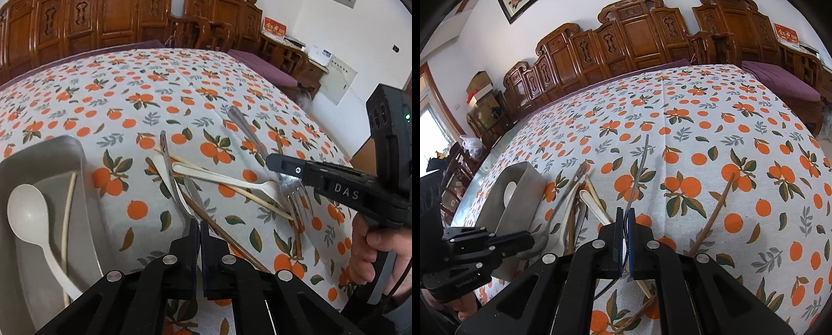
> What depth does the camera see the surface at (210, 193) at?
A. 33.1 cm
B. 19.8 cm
B.
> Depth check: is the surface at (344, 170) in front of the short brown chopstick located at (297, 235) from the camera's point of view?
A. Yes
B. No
A.
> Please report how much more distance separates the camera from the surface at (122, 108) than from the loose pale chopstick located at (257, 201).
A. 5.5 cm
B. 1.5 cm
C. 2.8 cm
A.
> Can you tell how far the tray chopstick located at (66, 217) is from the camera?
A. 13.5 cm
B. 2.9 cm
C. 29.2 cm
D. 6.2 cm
A.
